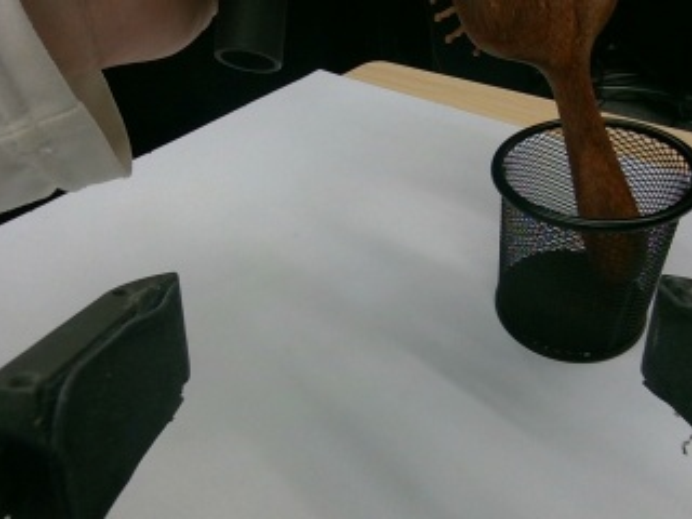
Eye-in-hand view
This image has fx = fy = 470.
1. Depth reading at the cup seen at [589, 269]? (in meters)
0.201 m
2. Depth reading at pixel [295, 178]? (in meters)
0.431 m
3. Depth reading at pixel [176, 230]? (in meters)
0.405 m
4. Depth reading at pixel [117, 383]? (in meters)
0.066 m
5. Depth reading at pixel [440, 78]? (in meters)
0.582 m
